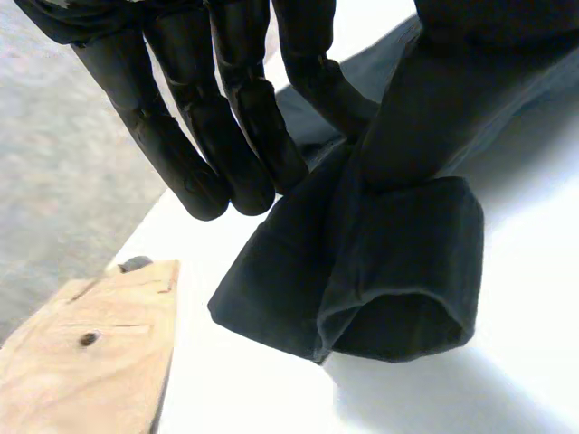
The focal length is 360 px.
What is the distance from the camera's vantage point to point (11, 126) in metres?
0.559

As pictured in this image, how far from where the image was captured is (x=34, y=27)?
553 millimetres

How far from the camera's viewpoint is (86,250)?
2.157ft

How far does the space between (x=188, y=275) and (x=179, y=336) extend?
89 millimetres

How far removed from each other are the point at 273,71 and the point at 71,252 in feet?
1.705

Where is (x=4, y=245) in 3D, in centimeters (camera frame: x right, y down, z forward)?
(-46.9, 4.2, 57.6)

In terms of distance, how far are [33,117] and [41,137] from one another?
0.032 metres

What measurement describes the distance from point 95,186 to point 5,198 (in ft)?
0.431

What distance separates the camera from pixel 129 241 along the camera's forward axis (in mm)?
687

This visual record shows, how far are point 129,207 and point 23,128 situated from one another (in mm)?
210

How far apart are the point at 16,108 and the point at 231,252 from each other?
44.0 centimetres

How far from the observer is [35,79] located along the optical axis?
0.565m

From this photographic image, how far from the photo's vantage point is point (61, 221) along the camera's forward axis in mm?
621

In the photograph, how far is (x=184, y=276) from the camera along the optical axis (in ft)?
1.503

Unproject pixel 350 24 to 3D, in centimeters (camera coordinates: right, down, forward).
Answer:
(10.1, -32.9, 59.4)

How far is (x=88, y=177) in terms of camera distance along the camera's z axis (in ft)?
2.082

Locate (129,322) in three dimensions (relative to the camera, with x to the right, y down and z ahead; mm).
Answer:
(-185, 118, 407)

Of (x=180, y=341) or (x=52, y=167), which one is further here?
(x=52, y=167)

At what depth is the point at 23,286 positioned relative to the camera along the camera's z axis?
1.977ft

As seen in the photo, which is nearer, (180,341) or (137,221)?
(180,341)

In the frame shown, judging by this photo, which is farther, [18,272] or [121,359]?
[18,272]
